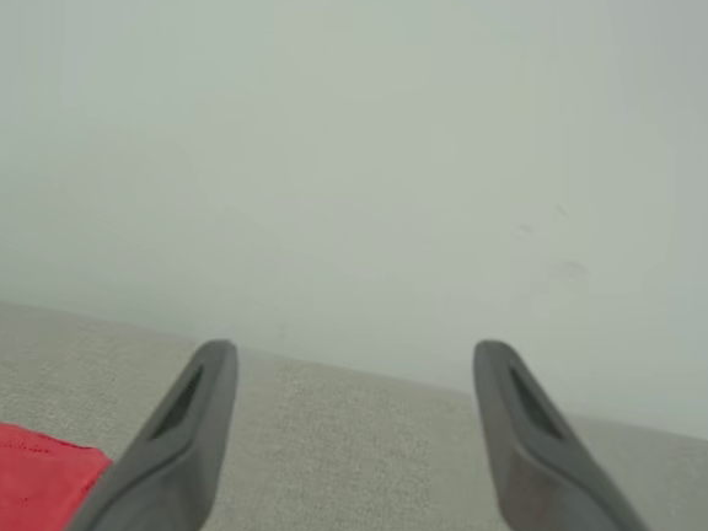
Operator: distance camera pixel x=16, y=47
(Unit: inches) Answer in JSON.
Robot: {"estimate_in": 23.3}
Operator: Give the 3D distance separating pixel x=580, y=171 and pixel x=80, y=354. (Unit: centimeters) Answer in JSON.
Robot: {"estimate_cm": 44.0}
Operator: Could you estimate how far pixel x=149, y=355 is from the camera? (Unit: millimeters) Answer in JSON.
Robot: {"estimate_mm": 438}
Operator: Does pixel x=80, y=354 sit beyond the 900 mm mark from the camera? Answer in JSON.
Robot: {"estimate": false}
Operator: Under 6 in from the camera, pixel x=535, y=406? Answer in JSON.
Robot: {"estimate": true}
